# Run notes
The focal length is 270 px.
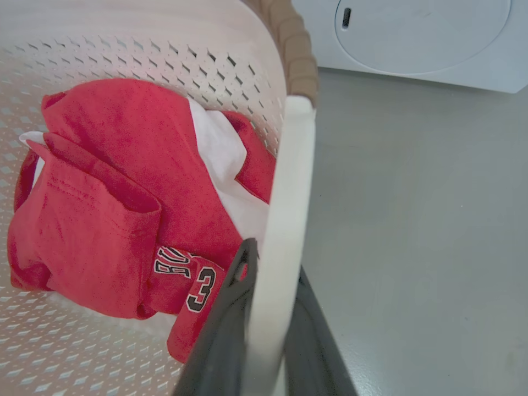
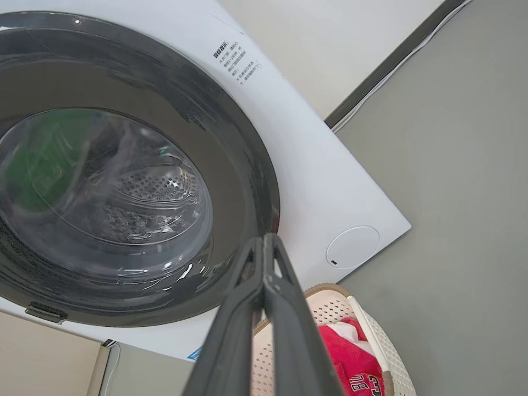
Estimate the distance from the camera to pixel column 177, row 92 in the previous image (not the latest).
The depth of pixel column 177, row 92 in the previous image (not the latest) is 18.6 cm.
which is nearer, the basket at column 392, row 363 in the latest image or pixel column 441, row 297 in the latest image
Of the basket at column 392, row 363 in the latest image and pixel column 441, row 297 in the latest image, the shallower in depth is the basket at column 392, row 363 in the latest image.
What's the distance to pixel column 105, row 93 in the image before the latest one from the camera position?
The estimated depth of pixel column 105, row 93 in the image before the latest one from the camera is 18.5 cm.
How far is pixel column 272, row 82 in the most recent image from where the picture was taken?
The depth at pixel column 272, row 82 in the most recent image is 33.3 cm.
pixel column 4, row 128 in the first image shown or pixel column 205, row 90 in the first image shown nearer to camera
Comparing pixel column 4, row 128 in the first image shown and pixel column 205, row 90 in the first image shown, the smaller distance from the camera belongs to pixel column 205, row 90 in the first image shown.
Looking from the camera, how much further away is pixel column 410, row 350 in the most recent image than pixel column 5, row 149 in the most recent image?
Relative to the camera, pixel column 410, row 350 in the most recent image is deeper than pixel column 5, row 149 in the most recent image by 13.5 cm.
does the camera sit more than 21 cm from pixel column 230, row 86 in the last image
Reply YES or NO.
YES
